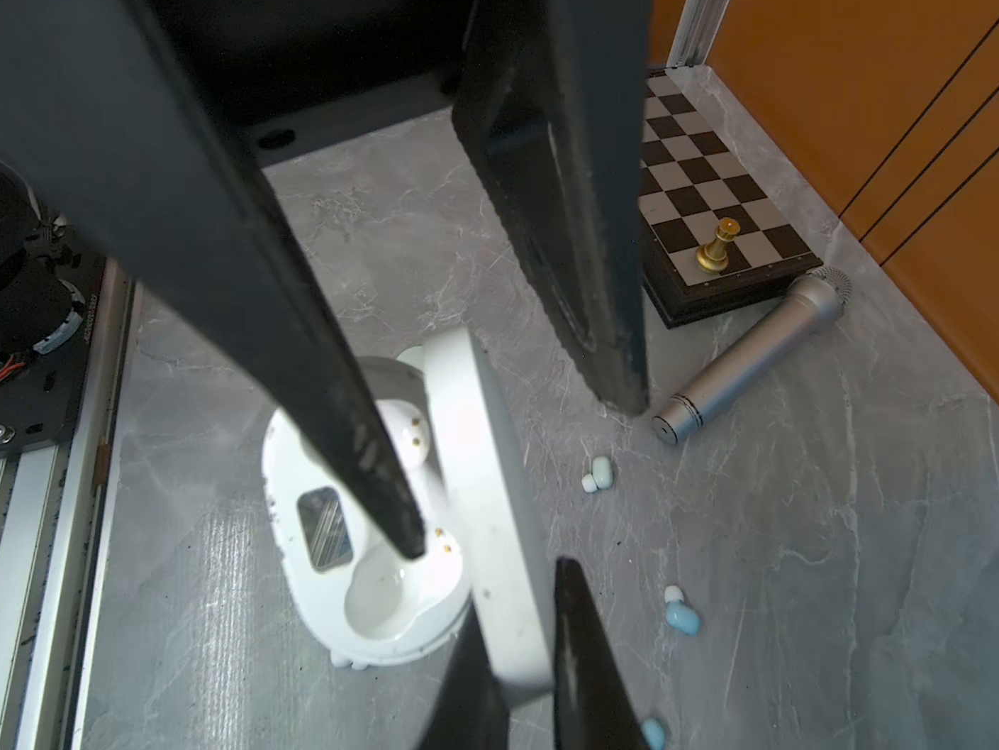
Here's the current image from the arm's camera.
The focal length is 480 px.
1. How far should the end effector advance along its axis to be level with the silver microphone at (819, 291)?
That'd be 320 millimeters.
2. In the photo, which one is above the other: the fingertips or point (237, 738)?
In the photo, the fingertips are above point (237, 738).
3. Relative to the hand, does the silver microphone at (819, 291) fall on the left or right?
Pretty sure it's right.
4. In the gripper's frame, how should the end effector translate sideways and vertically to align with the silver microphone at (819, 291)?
Move the gripper 259 millimeters right and 88 millimeters down.
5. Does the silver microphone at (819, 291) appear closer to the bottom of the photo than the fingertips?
No.
